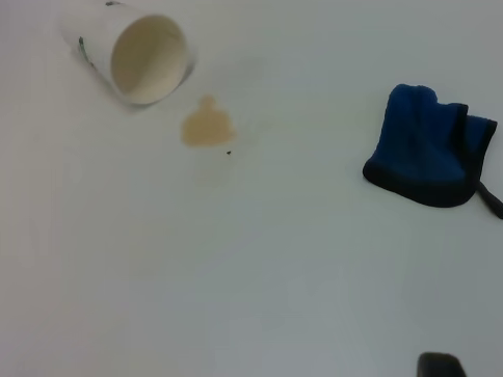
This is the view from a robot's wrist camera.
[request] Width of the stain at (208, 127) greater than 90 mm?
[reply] Nope.
